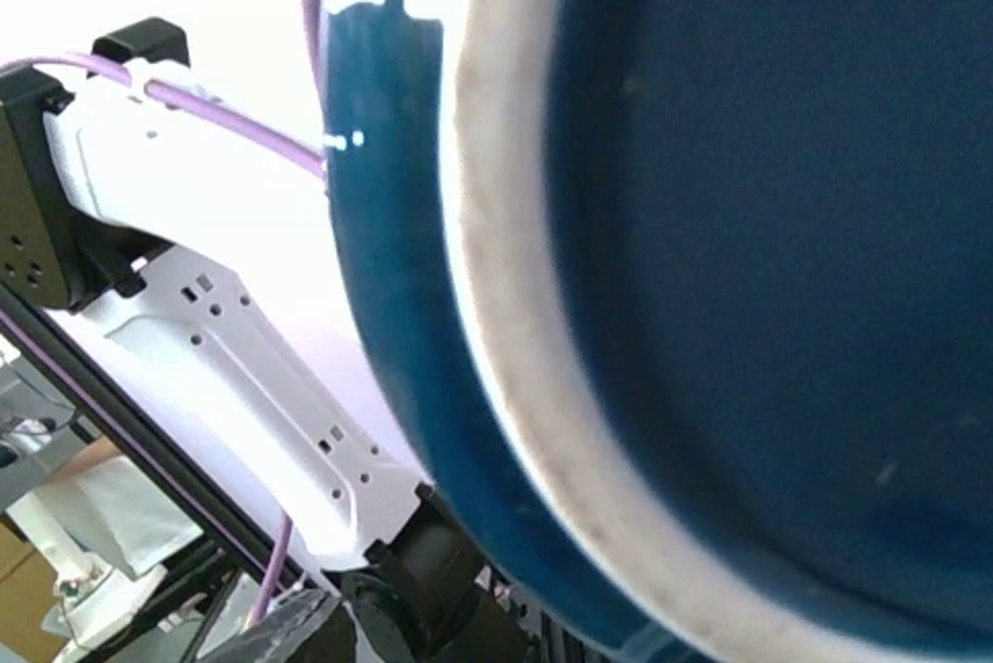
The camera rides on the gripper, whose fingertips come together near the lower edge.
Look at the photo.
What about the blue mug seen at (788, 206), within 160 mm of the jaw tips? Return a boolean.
true
